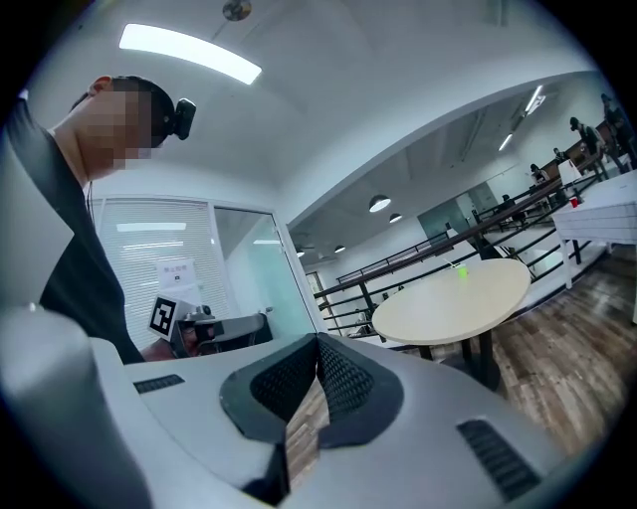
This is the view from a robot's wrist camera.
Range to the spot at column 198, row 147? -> 1.54 m
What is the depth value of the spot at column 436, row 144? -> 3.49 m
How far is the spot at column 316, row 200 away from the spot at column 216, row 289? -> 1.68 m
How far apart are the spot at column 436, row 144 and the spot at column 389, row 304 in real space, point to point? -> 5.88 m
